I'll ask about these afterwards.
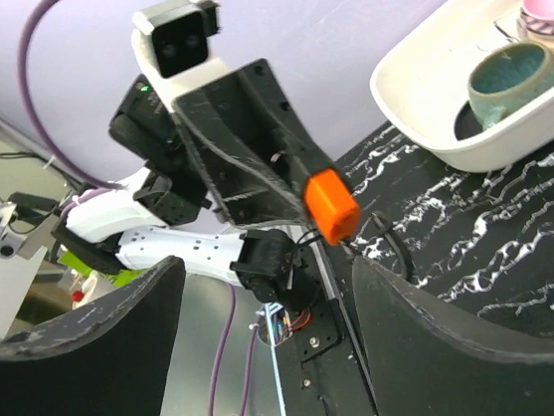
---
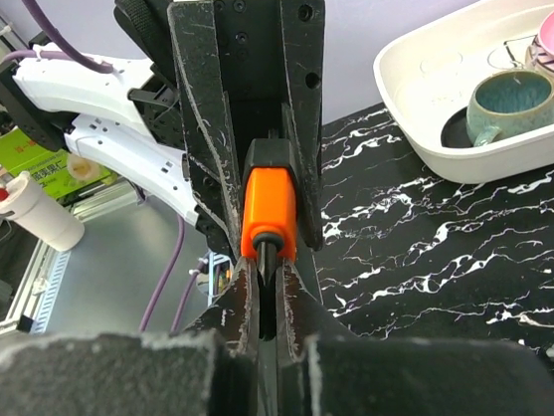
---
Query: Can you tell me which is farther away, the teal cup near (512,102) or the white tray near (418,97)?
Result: The white tray.
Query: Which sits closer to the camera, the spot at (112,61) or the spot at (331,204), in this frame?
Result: The spot at (112,61).
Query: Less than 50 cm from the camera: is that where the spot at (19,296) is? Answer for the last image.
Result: Nope.
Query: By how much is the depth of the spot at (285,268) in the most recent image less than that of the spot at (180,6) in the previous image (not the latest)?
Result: 12.2 cm.
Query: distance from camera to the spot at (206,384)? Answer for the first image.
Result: 65.0 cm.
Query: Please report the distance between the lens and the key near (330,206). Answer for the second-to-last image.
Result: 19.4 cm.
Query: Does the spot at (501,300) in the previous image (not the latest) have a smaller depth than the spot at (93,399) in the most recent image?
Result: Nope.
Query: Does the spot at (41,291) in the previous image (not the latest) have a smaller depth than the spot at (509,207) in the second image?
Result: Nope.
